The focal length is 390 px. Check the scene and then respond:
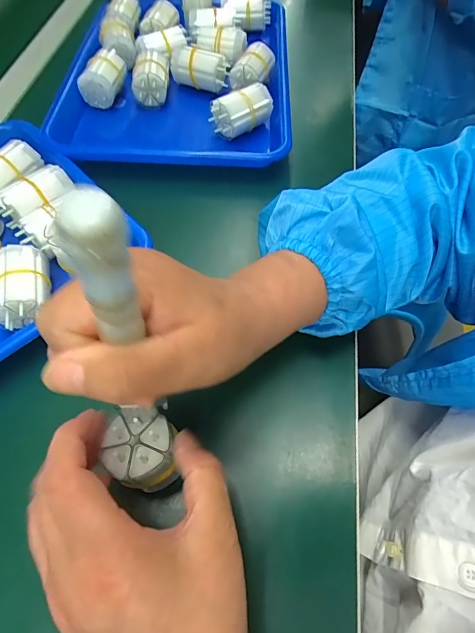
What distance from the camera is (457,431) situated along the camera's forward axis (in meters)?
0.248

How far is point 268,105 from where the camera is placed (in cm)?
40.7

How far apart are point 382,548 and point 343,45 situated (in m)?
0.630

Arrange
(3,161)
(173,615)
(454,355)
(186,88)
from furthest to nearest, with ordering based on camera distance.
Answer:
1. (186,88)
2. (3,161)
3. (454,355)
4. (173,615)

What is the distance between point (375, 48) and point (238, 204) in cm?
55.1

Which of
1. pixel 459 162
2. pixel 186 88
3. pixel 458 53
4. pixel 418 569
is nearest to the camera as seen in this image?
pixel 418 569

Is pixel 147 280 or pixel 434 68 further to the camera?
pixel 434 68

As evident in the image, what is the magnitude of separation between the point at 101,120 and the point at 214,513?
0.448m

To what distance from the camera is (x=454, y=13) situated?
579 millimetres

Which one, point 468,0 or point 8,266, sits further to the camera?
point 468,0

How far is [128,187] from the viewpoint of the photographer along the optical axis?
0.388 meters

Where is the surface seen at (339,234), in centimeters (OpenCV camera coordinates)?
(6.2, -5.0, 23.6)

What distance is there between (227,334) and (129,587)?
10.7 cm

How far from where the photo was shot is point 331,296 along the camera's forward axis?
24.3 centimetres

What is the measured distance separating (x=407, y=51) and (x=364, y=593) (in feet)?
2.644

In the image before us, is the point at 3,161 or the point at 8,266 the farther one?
the point at 3,161

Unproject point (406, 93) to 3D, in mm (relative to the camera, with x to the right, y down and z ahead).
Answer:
(312, -411, 715)

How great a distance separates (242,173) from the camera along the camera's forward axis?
396 mm

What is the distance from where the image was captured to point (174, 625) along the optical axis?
5.86 inches

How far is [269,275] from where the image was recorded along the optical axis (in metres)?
0.223

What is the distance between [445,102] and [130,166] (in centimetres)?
58.6

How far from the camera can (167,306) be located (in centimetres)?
15.8

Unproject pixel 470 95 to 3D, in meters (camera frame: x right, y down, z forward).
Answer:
(0.405, -0.384, 0.674)
